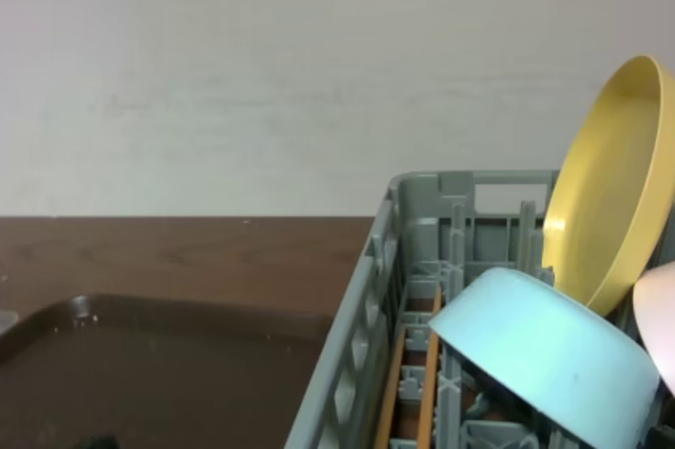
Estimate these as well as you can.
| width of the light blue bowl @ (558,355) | 4.9 centimeters |
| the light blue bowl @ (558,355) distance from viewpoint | 22.0 centimeters |
